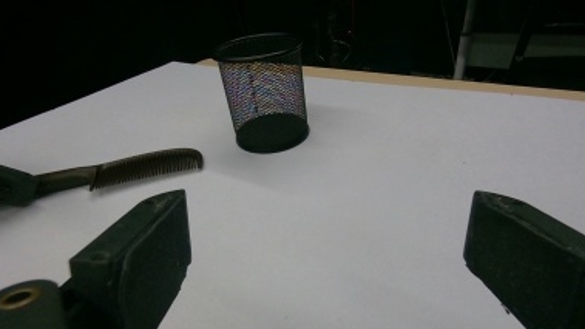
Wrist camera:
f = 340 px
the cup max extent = 126 millimetres
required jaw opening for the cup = 76 millimetres
